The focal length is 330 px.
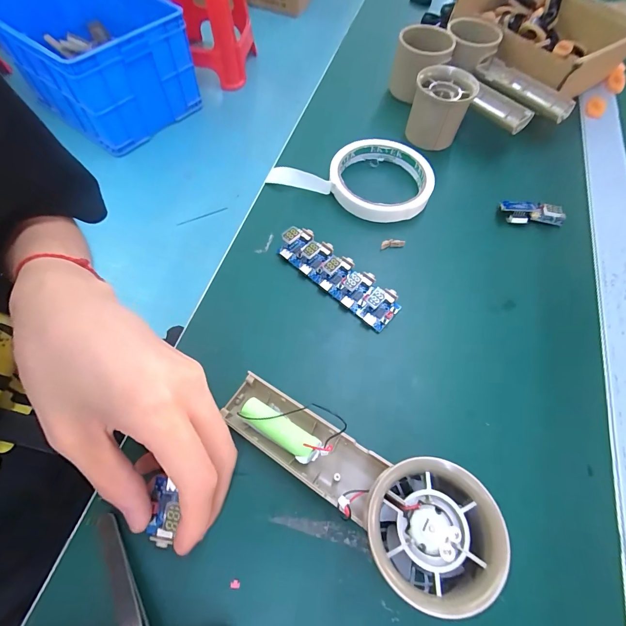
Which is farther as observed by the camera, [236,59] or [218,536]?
[236,59]

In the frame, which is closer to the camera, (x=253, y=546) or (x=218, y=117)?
(x=253, y=546)

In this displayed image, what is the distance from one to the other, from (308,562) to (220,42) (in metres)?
1.714

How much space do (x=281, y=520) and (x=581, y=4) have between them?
0.584 meters

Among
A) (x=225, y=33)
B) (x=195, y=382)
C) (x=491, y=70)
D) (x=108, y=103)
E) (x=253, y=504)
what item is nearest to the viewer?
(x=195, y=382)

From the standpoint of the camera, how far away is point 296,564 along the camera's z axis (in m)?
0.185

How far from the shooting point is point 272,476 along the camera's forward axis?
20.6cm

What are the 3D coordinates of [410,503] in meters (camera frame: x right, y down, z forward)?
(0.047, 0.091, 0.160)

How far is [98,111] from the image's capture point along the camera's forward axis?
104.1 centimetres

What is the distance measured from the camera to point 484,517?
147 mm

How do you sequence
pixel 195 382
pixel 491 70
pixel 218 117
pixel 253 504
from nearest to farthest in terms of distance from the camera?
pixel 195 382
pixel 253 504
pixel 491 70
pixel 218 117

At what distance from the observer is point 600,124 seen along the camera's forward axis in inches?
14.68

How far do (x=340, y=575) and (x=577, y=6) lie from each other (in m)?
0.592

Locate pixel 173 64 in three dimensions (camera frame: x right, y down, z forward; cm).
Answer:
(-48.4, -86.4, 115.7)

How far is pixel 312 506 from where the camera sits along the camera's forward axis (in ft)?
0.652

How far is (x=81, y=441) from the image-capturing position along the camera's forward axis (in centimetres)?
15.9

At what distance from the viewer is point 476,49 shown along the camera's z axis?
0.344 meters

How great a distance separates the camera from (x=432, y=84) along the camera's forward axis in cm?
32.2

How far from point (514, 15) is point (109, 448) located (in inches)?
23.50

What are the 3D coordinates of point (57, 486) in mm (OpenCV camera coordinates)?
(-229, 155, 299)

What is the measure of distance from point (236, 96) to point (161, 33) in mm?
399

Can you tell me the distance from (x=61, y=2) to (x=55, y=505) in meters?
1.728

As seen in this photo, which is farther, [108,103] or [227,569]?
[108,103]
